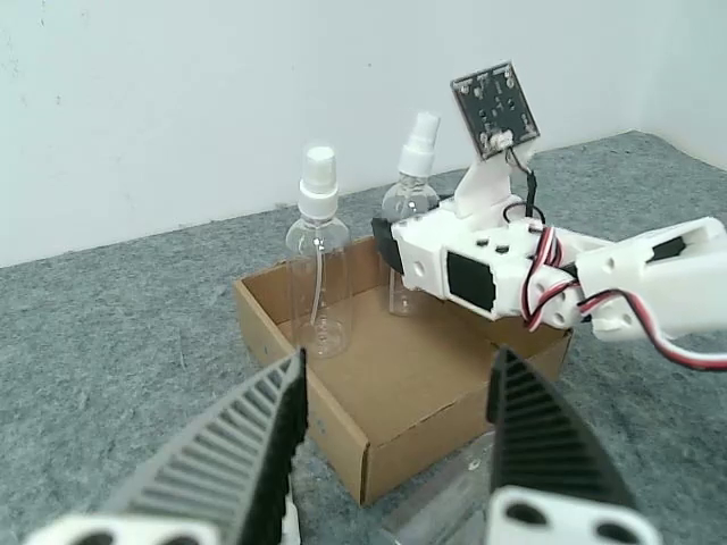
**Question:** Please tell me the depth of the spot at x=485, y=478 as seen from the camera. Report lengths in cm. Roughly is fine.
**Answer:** About 28 centimetres.

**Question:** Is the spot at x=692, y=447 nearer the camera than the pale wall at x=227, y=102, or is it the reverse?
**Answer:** The spot at x=692, y=447.

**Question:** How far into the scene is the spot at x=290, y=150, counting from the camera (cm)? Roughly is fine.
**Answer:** About 48 centimetres.

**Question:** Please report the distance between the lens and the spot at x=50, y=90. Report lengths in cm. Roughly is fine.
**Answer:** About 37 centimetres.

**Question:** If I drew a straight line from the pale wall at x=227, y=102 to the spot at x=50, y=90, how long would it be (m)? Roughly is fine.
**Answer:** About 0.13 metres.

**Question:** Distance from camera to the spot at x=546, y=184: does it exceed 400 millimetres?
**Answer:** Yes.

